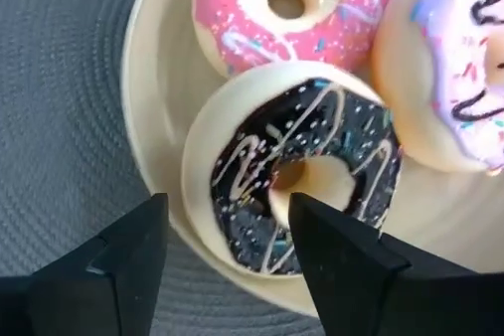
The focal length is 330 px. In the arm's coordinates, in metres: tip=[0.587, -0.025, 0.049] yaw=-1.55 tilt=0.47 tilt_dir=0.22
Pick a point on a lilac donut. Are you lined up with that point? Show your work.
Lilac donut: at (471, 68)
Spot straight below the gripper: (235, 210)
Gap right in the image ≈ 0.076 m
Gap up in the image ≈ 0.046 m
Image right, in the arm's axes = (cos(yaw), sin(yaw)) = (cos(-1.55), sin(-1.55)) = (0.021, -1.000)
Image up, in the arm's axes = (-sin(yaw), cos(yaw)) = (1.000, 0.021)
Move = gap right × image right + gap up × image up = 0.076 × (0.021, -1.000) + 0.046 × (1.000, 0.021) = (0.048, -0.075) m
Goal = tip + move = (0.587, -0.025) + (0.048, -0.075) = (0.635, -0.100) m
Distance to move = √(0.048² + (-0.075)²) = 0.089 m
Lined up (within 0.02 m)? 0.089 ≥ 0.02, so no
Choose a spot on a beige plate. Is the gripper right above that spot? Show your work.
Beige plate: at (149, 127)
Spot straight below the gripper: (235, 210)
Gap right in the image ≈ -0.035 m
Gap up in the image ≈ 0.033 m
Image right, in the arm's axes = (cos(yaw), sin(yaw)) = (cos(-1.55), sin(-1.55)) = (0.021, -1.000)
Image up, in the arm's axes = (-sin(yaw), cos(yaw)) = (1.000, 0.021)
Move = gap right × image right + gap up × image up = -0.035 × (0.021, -1.000) + 0.033 × (1.000, 0.021) = (0.032, 0.036) m
Goal = tip + move = (0.587, -0.025) + (0.032, 0.036) = (0.619, 0.011) m
Distance to move = √(0.032² + 0.036²) = 0.048 m
Lined up (within 0.02 m)? 0.048 ≥ 0.02, so no
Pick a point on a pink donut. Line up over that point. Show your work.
Pink donut: at (287, 23)
Spot straight below the gripper: (235, 210)
Gap right in the image ≈ 0.020 m
Gap up in the image ≈ 0.072 m
Image right, in the arm's axes = (cos(yaw), sin(yaw)) = (cos(-1.55), sin(-1.55)) = (0.021, -1.000)
Image up, in the arm's axes = (-sin(yaw), cos(yaw)) = (1.000, 0.021)
Move = gap right × image right + gap up × image up = 0.020 × (0.021, -1.000) + 0.072 × (1.000, 0.021) = (0.072, -0.018) m
Goal = tip + move = (0.587, -0.025) + (0.072, -0.018) = (0.659, -0.043) m
Distance to move = √(0.072² + (-0.018)²) = 0.074 m
Already lined up (within 0.02 m)? 0.074 ≥ 0.02, so no
